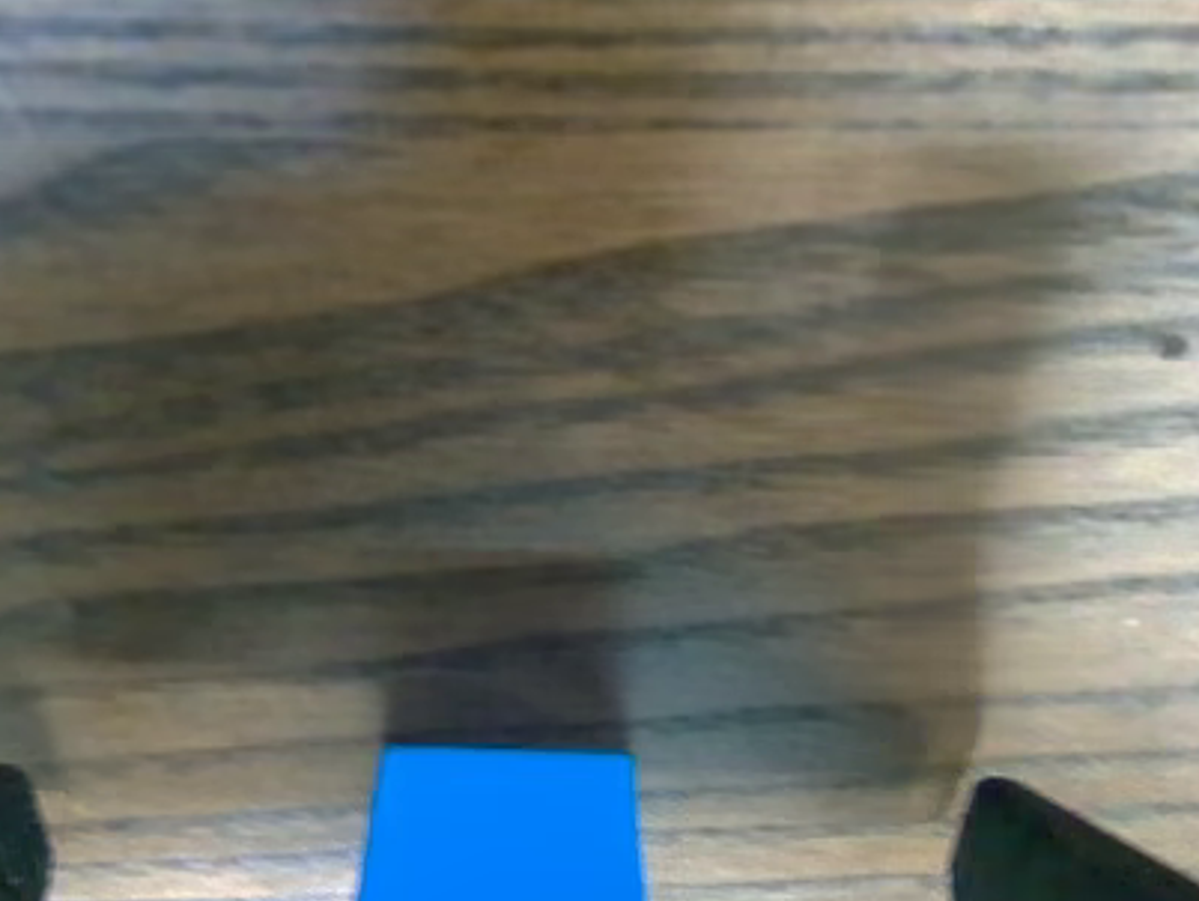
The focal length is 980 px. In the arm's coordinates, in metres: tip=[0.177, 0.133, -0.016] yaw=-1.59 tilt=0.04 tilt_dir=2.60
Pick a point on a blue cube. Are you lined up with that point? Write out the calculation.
Blue cube: pixel (502, 893)
Where the gripper would land: (496, 826)
Offset right in the image ≈ 0.000 m
Offset up in the image ≈ 0.006 m (measured in the arm's xy plane; from this camera angle, the point appears below the landing spot)
Image right, in the arm's axes = (cos(yaw), sin(yaw)) = (cos(-1.59), sin(-1.59)) = (-0.019, -1.000)
Image up, in the arm's axes = (-sin(yaw), cos(yaw)) = (1.000, -0.019)
Move = offset right * image right + offset up * image up = 0.000 * (-0.019, -1.000) + 0.006 * (1.000, -0.019) = (0.006, 0.000) m
New position = tip + move = (0.177, 0.133) + (0.006, 0.000) = (0.183, 0.133) m
Length of the move = sqrt(0.006^2 + 0.000^2) = 0.006 m
Lined up (within 0.02 m)? 0.006 < 0.02, so yes
